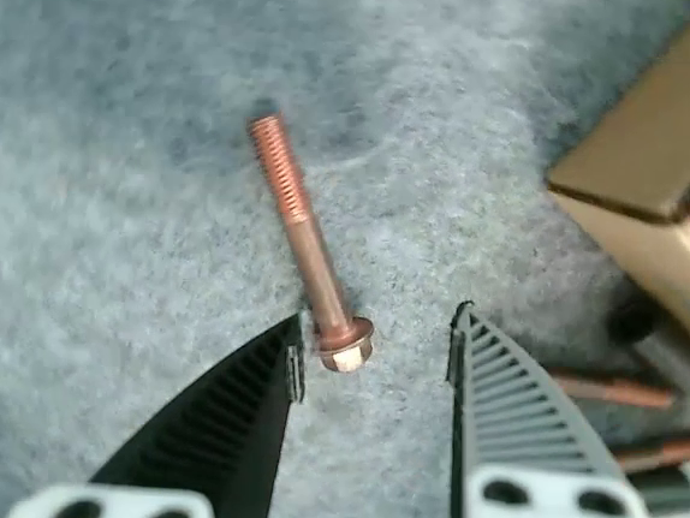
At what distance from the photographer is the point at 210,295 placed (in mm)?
165

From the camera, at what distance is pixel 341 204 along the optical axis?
163 millimetres

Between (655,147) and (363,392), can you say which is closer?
(655,147)

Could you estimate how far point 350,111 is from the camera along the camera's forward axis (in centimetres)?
15.6

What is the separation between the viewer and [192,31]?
144 mm

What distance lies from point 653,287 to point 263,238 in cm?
12.3

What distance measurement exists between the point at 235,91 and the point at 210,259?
0.049 metres

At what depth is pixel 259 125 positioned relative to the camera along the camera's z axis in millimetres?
152

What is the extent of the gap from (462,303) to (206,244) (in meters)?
0.085

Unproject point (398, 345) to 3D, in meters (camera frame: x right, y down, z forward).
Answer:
(0.018, 0.028, 0.179)

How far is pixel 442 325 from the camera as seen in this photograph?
180 millimetres

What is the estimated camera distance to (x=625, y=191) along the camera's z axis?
142 millimetres

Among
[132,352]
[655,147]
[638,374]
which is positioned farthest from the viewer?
[638,374]

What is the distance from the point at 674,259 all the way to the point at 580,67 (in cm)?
6.5

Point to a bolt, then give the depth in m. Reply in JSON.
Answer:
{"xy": [305, 245], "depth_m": 0.162}

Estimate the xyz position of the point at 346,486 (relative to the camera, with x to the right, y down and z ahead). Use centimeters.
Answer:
(0.1, 7.9, 19.0)

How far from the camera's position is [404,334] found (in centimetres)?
17.8

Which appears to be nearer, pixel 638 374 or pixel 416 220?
pixel 416 220
